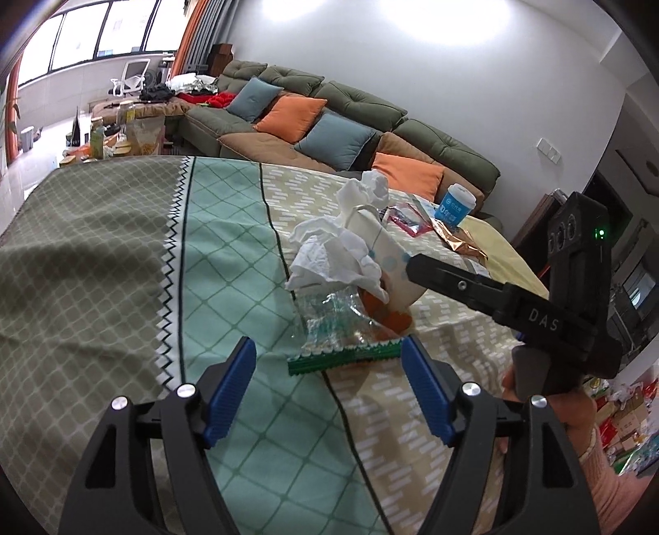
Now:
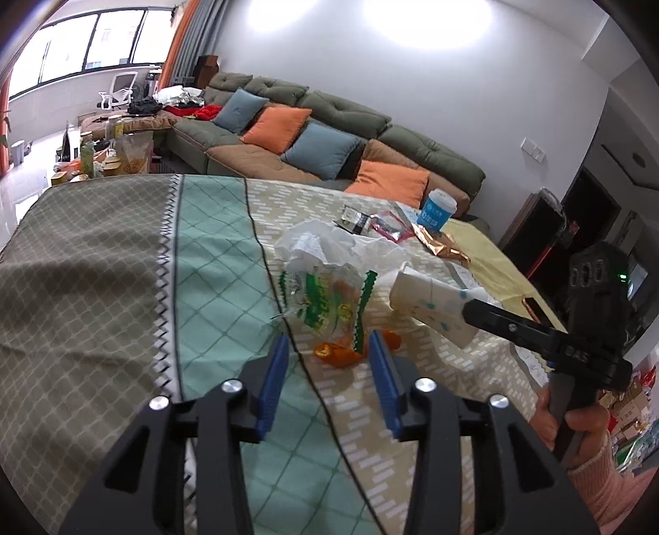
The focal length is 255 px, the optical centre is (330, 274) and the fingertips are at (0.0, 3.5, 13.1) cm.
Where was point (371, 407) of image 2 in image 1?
[390, 410]
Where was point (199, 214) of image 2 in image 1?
[210, 197]
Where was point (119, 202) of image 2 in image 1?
[126, 183]
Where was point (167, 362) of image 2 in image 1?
[169, 357]
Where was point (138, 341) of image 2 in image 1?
[139, 332]
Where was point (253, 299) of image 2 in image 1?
[267, 290]
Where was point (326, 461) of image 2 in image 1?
[341, 469]
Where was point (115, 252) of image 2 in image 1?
[118, 235]
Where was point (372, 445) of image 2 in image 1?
[389, 451]
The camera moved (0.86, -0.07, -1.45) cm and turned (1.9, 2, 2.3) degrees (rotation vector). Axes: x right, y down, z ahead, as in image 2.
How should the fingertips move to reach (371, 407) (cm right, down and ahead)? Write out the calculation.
Match in image 1: (390, 410)
Lens distortion: too large to triangulate
Depth ≈ 15.3 cm
Right of the camera ≈ 2.7 cm
Down from the camera ≈ 9.0 cm
Offset = (right, down, depth) − fingertips = (2.7, 9.0, 15.3) − (0.0, 3.5, 13.1) = (2.7, 5.5, 2.2) cm
Between the fingers? no
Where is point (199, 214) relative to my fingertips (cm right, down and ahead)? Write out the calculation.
Match in image 1: (210, 197)
Lens distortion: too large to triangulate
Depth ≈ 23.4 cm
Right of the camera ≈ -13.7 cm
Down from the camera ≈ -6.2 cm
Offset = (right, down, depth) − fingertips = (-13.7, -6.2, 23.4) − (0.0, 3.5, 13.1) = (-13.7, -9.7, 10.3) cm
Between the fingers? no
